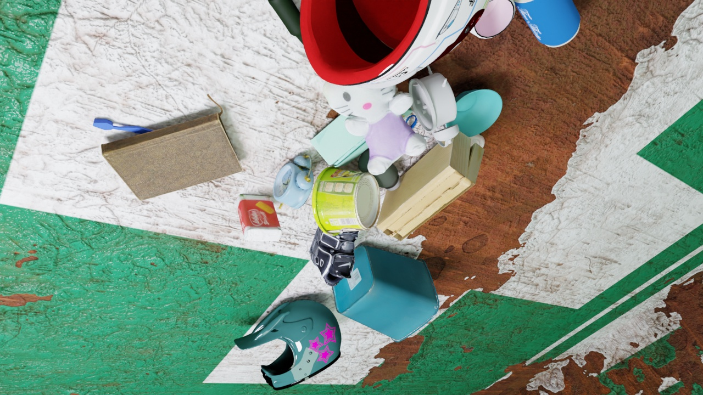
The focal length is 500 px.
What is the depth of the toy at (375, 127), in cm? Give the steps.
Endpoints: (327, 82), (382, 173)
Real size ~ 19.2 cm
Size in the image = sqrt((382 - 327)**2 + (173 - 82)**2) = 106 px
Distance from the camera = focal length * real size / size in the image = 500 * 19.2 / 106 = 90.6 cm
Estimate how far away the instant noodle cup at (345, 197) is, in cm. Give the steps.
Endpoints: (311, 201), (380, 201)
Real size ~ 14.2 cm
Size in the image = 380 - 311 = 69 px
Distance from the camera = focal length * real size / size in the image = 500 * 14.2 / 69 = 102.9 cm
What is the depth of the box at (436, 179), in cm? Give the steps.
Endpoints: (376, 227), (479, 145)
Real size ~ 28.0 cm
Size in the image = sqrt((479 - 376)**2 + (227 - 145)**2) = 132 px
Distance from the camera = focal length * real size / size in the image = 500 * 28.0 / 132 = 106.1 cm
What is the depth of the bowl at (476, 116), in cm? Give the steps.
Endpoints: (456, 108), (502, 108)
Real size ~ 9.3 cm
Size in the image = 502 - 456 = 46 px
Distance from the camera = focal length * real size / size in the image = 500 * 9.3 / 46 = 101.1 cm
